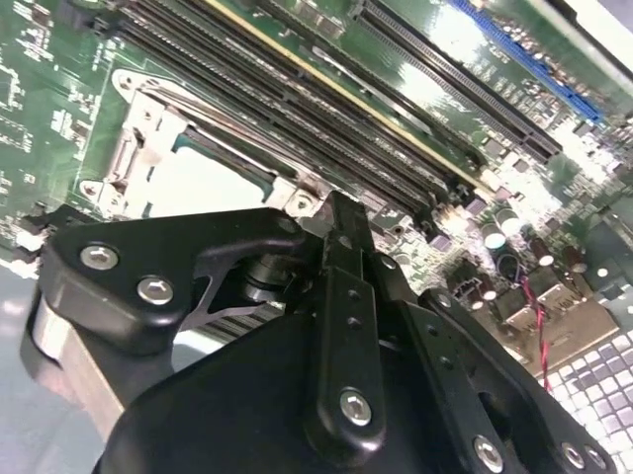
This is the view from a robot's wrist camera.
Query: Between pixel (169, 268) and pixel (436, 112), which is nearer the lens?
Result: pixel (169, 268)
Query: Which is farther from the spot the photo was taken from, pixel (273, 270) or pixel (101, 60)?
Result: pixel (101, 60)
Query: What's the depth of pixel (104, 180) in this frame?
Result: approx. 17.2 centimetres
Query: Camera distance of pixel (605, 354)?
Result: approx. 15.8 centimetres
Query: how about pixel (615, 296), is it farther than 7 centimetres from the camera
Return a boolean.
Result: true
